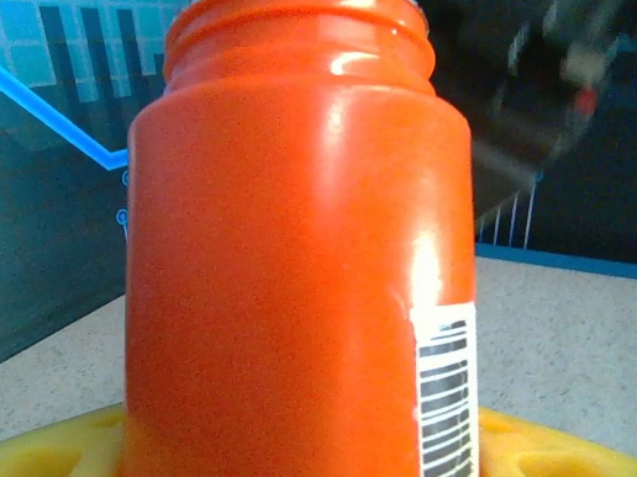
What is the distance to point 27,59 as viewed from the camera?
16.09 inches

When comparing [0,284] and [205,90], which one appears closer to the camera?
[205,90]

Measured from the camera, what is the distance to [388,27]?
63 millimetres

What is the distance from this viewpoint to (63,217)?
1.497ft

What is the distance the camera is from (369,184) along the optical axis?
53mm

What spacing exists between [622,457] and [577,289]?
0.49 meters

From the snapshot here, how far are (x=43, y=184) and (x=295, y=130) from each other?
461 mm

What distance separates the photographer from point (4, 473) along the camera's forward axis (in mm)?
61

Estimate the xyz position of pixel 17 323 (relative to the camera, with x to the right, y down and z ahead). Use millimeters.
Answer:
(-278, 79, 425)

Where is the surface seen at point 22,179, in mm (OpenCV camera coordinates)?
(-265, -53, 416)

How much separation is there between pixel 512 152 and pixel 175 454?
4.62 inches

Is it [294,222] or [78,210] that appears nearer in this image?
[294,222]

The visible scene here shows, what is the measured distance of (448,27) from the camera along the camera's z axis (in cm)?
13.9

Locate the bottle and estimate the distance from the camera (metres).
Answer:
(282, 277), 0.051 metres

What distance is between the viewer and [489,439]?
0.07 metres

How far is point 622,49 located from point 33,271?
0.63m

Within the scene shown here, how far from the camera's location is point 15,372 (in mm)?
398

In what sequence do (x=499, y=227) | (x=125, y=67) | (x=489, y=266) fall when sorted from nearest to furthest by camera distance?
1. (x=125, y=67)
2. (x=489, y=266)
3. (x=499, y=227)
